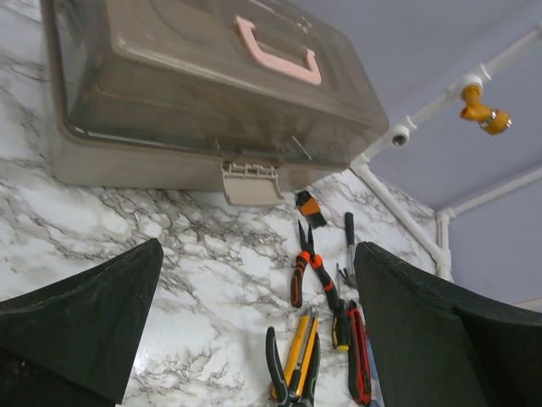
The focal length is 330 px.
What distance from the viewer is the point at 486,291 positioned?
0.846 metres

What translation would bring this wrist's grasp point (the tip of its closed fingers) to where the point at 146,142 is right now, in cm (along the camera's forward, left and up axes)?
(17.4, 11.7, 8.2)

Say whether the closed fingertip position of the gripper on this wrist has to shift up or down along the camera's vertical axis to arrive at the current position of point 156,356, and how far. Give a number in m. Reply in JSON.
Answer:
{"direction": "down", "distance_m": 0.142}

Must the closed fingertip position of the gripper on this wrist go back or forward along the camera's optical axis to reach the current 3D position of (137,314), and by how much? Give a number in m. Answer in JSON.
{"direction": "back", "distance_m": 0.027}

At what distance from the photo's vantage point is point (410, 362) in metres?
0.090

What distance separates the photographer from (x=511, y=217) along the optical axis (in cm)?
86.5

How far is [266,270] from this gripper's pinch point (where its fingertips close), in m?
0.361

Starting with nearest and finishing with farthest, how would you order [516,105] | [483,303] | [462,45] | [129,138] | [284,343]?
[483,303]
[129,138]
[284,343]
[462,45]
[516,105]

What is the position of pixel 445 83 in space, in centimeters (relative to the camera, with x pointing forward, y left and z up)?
(64.9, -34.1, 24.5)

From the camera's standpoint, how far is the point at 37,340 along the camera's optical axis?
0.070 meters

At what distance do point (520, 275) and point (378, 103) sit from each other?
0.629 meters

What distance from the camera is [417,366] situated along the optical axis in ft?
0.282

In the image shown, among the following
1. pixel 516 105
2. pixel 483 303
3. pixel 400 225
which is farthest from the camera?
pixel 400 225

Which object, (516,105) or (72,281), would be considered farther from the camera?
(516,105)

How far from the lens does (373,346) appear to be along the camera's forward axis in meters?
0.122

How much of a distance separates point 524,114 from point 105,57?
808 millimetres

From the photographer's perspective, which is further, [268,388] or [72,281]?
[268,388]

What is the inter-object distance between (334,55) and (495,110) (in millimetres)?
287

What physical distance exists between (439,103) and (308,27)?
329 millimetres

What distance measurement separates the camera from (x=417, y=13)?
21.12 inches

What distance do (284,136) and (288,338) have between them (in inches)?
11.12

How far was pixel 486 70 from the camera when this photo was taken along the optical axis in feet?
1.882

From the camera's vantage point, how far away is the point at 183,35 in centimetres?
27.5

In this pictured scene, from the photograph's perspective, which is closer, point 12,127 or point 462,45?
point 12,127

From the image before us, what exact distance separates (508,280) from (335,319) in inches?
21.98

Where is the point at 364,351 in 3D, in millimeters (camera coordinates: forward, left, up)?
(537, -149, -234)

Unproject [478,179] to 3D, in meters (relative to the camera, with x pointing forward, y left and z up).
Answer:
(0.898, -0.562, 0.077)
